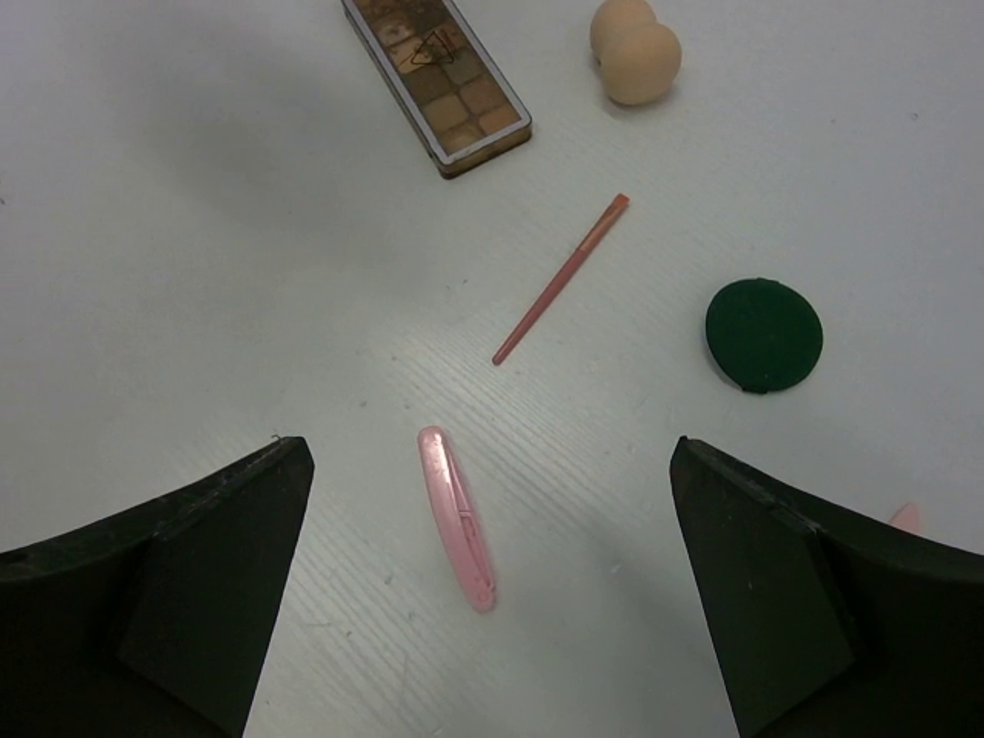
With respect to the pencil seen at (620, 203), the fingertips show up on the left side of the frame.
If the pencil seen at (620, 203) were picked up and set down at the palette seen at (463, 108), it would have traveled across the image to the left.
